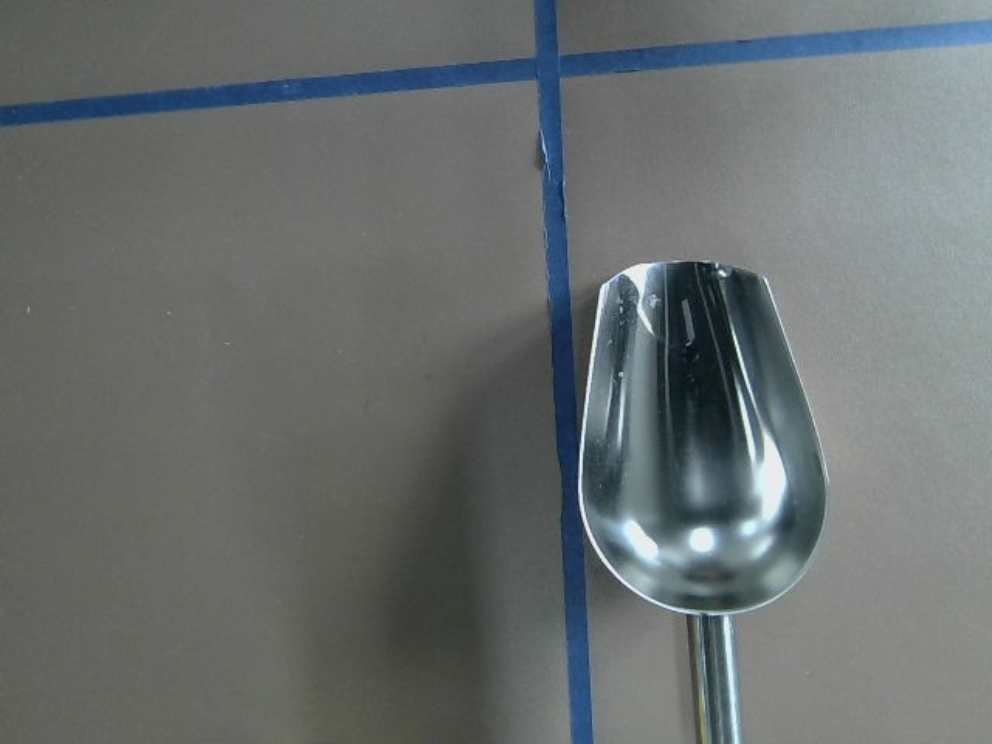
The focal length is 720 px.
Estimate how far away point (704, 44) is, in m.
0.320
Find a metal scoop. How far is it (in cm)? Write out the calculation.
Location: (701, 467)
Endpoints: (578, 494), (826, 510)
Apparent span = sqrt((826 - 578)**2 + (510 - 494)**2) = 249 px
True span ~ 9.6 cm
Distance = focal length * true span / apparent span = 720 * 9.6 / 249 = 27.8 cm
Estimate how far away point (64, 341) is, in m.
0.344
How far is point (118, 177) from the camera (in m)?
0.341
